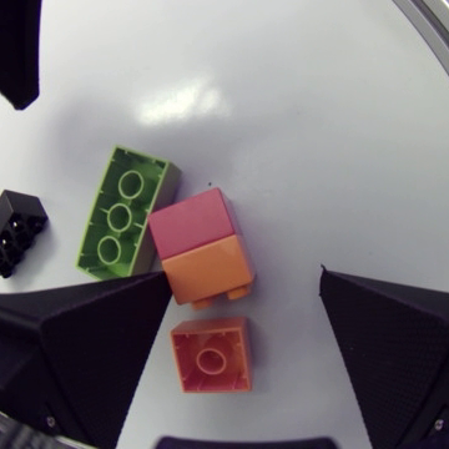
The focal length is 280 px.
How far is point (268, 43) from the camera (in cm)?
14.8
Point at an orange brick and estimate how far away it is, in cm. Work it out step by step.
Position in the image: (210, 270)
Edge pixels: (200, 248), (218, 294)
Apparent size = sqrt((218 - 200)^2 + (294 - 248)^2) = 49 px
Real size ≈ 1.9 cm
Distance from the camera = focal length * real size / apparent size = 280 * 1.9 / 49 = 10.9 cm
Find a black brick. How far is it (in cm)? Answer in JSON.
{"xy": [6, 233], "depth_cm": 12.1}
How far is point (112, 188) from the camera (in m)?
0.128
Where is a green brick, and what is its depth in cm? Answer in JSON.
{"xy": [124, 208], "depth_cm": 12.4}
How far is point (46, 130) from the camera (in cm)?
15.7
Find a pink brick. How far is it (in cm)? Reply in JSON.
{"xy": [191, 223], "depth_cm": 10.7}
